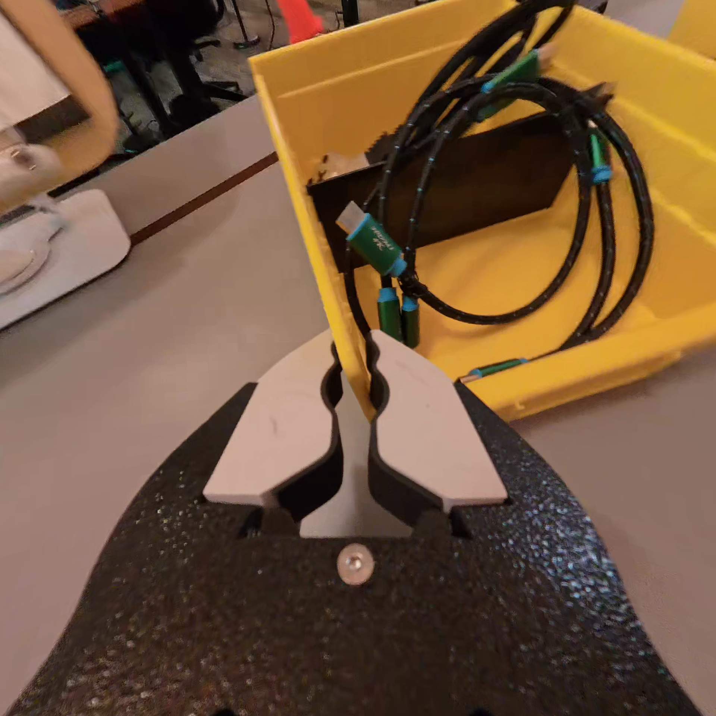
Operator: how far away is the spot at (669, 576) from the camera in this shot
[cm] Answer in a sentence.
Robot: Measured from the camera, the spot at (669, 576) is 13.7 cm away.
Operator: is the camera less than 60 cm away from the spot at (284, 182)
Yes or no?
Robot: Yes.
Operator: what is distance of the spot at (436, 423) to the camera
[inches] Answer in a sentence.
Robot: In this image, the depth of the spot at (436, 423) is roughly 3.2 in.
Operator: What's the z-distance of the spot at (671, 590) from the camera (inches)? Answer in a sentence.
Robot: The z-distance from the camera to the spot at (671, 590) is 5.3 in.
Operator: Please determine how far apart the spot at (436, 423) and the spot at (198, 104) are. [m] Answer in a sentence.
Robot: Taking depth into account, the spot at (436, 423) and the spot at (198, 104) are 2.103 m apart.
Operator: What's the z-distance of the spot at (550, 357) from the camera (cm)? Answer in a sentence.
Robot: Seen from the camera, the spot at (550, 357) lies at a depth of 13.4 cm.
